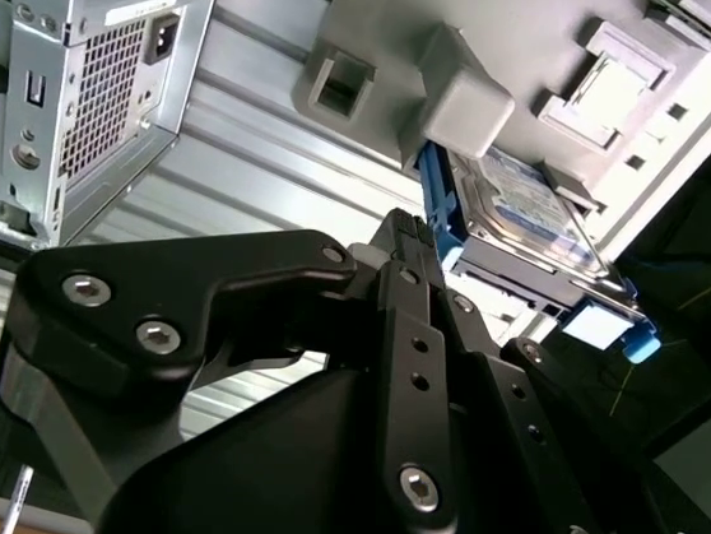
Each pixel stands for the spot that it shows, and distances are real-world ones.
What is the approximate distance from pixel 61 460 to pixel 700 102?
1.296ft

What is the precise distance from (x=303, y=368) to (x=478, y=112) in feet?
1.10

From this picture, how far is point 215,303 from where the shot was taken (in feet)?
0.29

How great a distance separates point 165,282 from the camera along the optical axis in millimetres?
82

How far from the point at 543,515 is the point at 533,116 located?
307 mm

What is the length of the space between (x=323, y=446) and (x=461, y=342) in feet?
0.15

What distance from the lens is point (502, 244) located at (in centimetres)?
21.6

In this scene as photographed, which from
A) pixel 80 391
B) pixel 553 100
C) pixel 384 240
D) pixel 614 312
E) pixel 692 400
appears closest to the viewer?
pixel 80 391

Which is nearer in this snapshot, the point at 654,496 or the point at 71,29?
the point at 654,496

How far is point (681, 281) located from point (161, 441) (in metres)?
1.58

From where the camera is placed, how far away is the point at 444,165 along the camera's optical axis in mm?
275

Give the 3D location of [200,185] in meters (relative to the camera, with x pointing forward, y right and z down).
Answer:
(0.377, -0.114, -0.060)

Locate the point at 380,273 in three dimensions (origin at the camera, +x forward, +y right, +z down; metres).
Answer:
(0.127, 0.006, 0.002)

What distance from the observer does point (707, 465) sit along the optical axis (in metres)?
1.59

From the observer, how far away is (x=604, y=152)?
326mm

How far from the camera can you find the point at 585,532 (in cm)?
6.7

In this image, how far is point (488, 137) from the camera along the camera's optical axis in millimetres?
198

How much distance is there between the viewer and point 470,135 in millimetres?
198

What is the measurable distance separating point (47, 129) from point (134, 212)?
22.5 centimetres

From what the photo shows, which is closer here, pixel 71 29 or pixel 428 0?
pixel 71 29

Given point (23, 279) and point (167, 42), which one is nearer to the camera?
point (23, 279)

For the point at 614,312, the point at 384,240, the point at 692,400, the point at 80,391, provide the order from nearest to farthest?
the point at 80,391
the point at 384,240
the point at 614,312
the point at 692,400

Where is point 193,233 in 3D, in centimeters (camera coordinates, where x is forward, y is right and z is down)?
(40.1, -12.7, -2.6)
